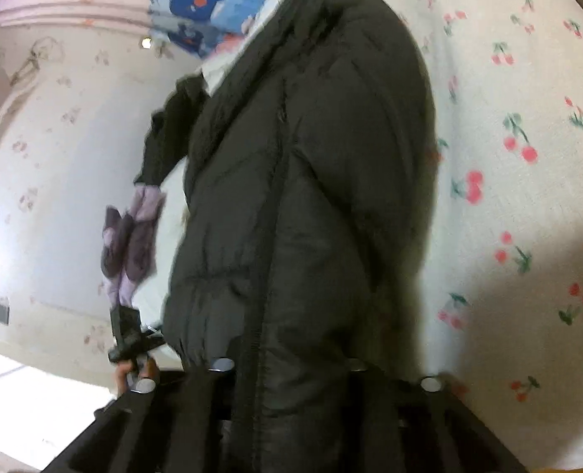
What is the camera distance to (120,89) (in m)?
1.110

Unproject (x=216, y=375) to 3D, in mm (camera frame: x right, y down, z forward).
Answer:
(-25, 48, 76)

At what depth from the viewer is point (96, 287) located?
34.27 inches

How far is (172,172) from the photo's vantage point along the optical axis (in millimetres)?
892

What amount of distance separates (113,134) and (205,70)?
61.9cm

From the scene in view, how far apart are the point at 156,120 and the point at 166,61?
52.5cm

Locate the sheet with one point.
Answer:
(513, 145)

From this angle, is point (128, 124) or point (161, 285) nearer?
point (161, 285)

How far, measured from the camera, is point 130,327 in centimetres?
43.3

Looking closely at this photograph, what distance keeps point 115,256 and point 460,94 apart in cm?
84.6

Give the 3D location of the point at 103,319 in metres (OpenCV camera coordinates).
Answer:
(-0.810, 0.349, 0.851)

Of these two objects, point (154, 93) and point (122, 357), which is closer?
point (122, 357)

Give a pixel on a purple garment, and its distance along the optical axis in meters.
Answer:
(129, 245), 0.674 meters

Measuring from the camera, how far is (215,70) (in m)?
0.893

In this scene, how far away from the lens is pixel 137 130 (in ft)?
3.769

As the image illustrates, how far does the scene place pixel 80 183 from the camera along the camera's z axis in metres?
0.915

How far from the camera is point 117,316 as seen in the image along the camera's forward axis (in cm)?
42.4

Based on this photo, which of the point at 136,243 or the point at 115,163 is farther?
the point at 115,163

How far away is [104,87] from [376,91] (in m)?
1.692
